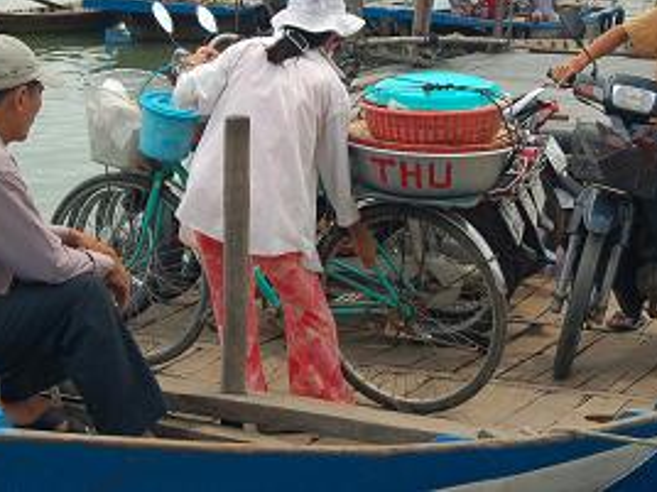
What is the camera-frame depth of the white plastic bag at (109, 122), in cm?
558.2
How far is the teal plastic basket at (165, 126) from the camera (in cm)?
528.9
